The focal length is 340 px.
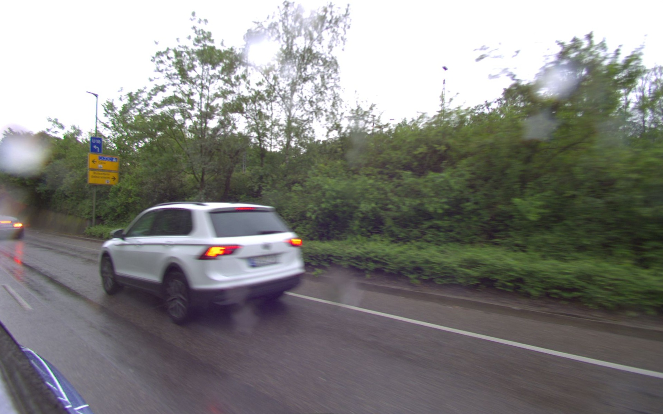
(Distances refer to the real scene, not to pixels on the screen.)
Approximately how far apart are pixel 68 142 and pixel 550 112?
33.7 meters

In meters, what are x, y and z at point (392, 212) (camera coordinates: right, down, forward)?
(1.54, 0.14, 7.98)

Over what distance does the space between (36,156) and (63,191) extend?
573cm

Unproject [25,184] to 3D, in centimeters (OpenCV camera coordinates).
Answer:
(-2472, -172, 2830)

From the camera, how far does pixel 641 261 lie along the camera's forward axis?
459 cm

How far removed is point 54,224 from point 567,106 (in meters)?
31.2

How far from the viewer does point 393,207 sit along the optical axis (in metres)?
8.50

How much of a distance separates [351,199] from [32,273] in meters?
8.04

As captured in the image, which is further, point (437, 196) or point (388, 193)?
point (388, 193)

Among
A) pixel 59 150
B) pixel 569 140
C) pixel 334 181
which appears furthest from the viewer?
pixel 59 150

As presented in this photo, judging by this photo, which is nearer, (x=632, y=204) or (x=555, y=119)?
(x=632, y=204)

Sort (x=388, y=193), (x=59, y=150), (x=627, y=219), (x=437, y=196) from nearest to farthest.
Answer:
(x=627, y=219) < (x=437, y=196) < (x=388, y=193) < (x=59, y=150)

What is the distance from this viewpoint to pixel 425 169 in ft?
31.2

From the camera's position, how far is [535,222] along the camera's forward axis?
5.95m

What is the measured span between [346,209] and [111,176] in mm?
17674

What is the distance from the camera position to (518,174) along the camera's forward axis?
732 cm

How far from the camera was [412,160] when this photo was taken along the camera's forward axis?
358 inches

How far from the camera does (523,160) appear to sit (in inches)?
253

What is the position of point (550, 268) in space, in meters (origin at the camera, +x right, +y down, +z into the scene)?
(3.18, 0.87, 4.88)

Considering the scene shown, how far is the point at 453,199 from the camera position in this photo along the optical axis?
7142 millimetres

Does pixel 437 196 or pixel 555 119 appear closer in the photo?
pixel 555 119

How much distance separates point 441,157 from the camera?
30.1 ft

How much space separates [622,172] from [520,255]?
2.44 meters
